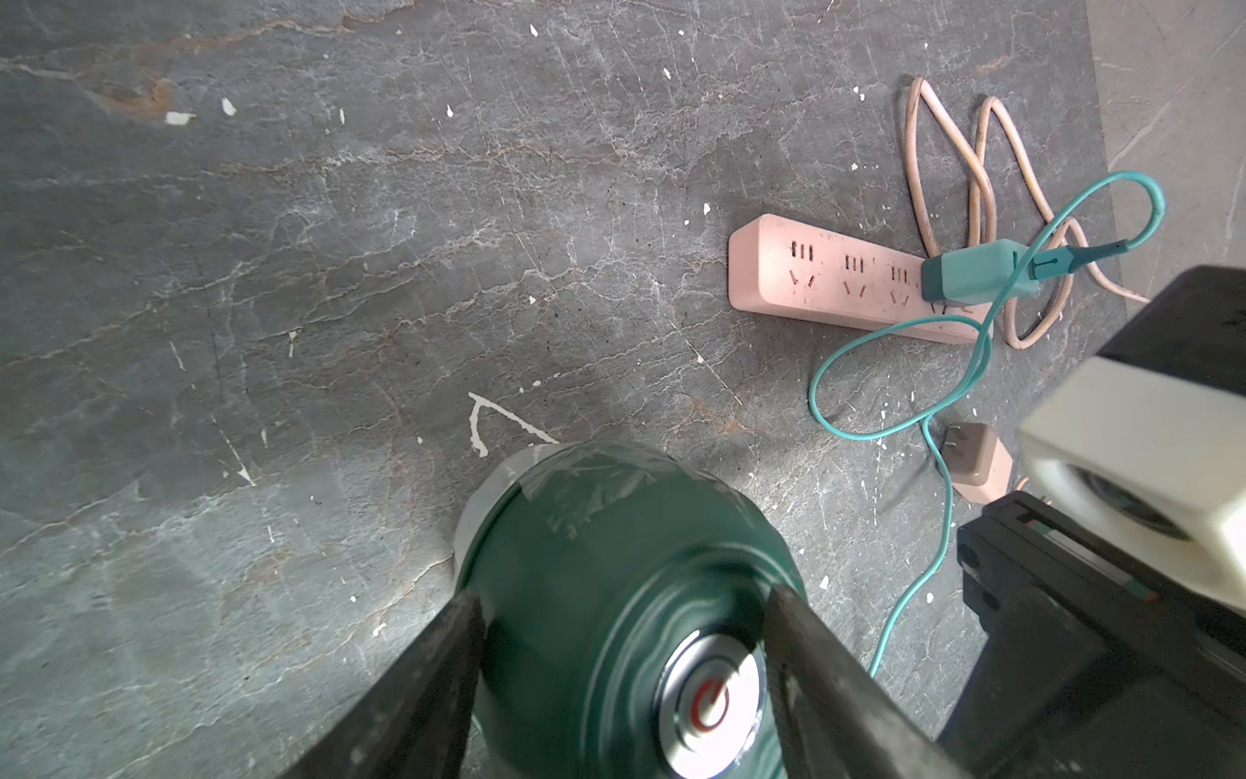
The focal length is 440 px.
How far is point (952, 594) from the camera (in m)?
0.323
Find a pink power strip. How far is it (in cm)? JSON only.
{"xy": [829, 278], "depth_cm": 23.9}
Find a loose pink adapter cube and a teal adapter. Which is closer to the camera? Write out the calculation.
Loose pink adapter cube: at (977, 463), depth ~ 30.7 cm
Teal adapter: at (977, 271), depth ~ 25.0 cm
Depths: 25.0 < 30.7
Closer: teal adapter
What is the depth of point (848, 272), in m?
0.246
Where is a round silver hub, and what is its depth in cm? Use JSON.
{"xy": [708, 702], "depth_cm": 8.6}
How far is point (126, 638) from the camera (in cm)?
13.1
